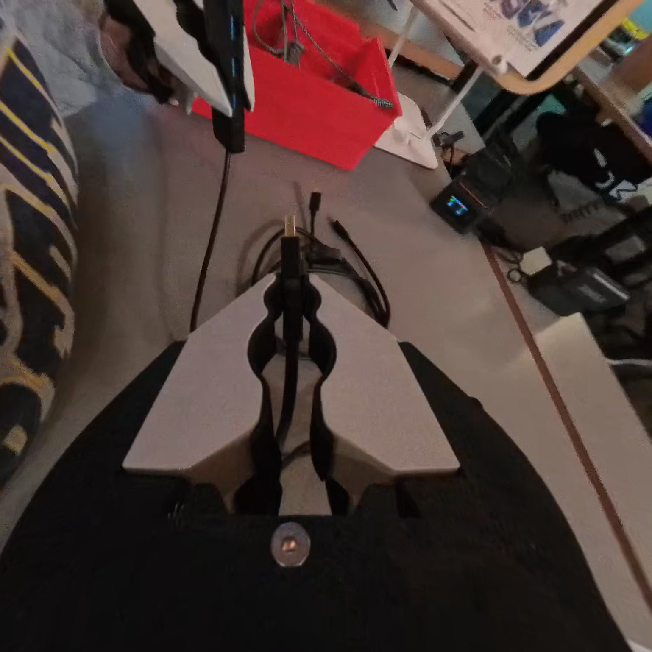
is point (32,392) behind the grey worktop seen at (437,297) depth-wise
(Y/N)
N
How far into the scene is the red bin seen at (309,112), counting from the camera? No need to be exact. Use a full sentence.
Relative to the camera, the red bin seen at (309,112) sits at a depth of 0.40 m.
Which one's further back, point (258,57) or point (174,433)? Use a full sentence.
Looking at point (258,57) and point (174,433), the one further back is point (258,57).
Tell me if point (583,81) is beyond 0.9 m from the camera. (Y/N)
Y
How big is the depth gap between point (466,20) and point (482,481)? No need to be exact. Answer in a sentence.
The depth of point (466,20) minus the depth of point (482,481) comes out to 0.42 m.
